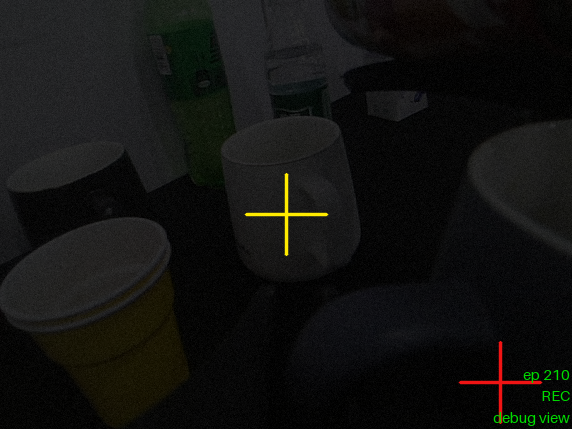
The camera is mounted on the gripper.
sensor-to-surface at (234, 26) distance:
50.1 centimetres
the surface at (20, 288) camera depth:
19.7 centimetres
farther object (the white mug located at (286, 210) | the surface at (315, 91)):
the surface at (315, 91)
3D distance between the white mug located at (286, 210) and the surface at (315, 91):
19.2 centimetres
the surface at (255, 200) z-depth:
26.9 centimetres
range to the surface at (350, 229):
28.9 centimetres
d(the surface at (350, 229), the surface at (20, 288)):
18.6 centimetres
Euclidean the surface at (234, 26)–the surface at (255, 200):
30.7 centimetres
